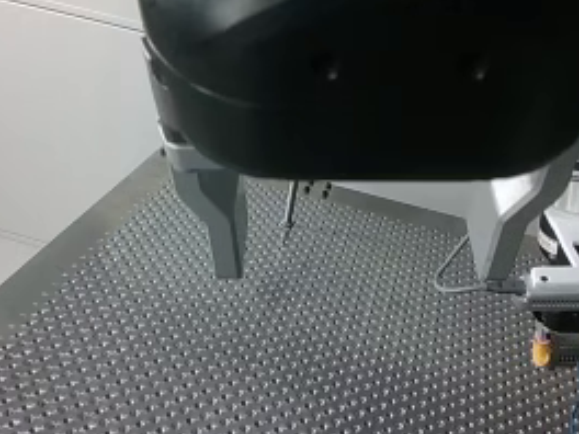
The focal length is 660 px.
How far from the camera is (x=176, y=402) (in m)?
0.636

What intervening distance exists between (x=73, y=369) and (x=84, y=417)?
0.205 feet

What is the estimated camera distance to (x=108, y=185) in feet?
5.726

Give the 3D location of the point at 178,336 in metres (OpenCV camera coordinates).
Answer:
(-0.118, 0.128, 0.715)

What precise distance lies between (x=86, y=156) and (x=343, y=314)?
1130 millimetres

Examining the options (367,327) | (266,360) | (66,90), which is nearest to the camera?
(266,360)

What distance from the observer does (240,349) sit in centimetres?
71.2

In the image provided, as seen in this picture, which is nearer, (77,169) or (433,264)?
(433,264)

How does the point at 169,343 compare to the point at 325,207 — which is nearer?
the point at 169,343

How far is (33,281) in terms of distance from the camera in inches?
29.74

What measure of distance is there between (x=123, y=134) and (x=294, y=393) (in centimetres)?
113.7

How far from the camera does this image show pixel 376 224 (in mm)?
990

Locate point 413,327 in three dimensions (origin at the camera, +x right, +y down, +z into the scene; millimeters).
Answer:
(148, 133, 790)

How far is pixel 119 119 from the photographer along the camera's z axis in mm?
1642

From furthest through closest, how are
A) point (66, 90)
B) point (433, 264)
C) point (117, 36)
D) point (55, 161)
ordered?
1. point (55, 161)
2. point (66, 90)
3. point (117, 36)
4. point (433, 264)

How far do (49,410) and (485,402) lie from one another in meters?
0.434

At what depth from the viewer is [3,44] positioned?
5.371 feet

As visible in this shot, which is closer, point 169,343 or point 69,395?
point 69,395

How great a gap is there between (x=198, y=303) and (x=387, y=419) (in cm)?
25.1

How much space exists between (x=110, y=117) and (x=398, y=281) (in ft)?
3.357

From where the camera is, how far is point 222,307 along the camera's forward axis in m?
0.765

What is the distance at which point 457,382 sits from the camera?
0.717 meters

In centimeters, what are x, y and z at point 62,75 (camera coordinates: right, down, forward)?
(-54.5, -34.0, 163.4)
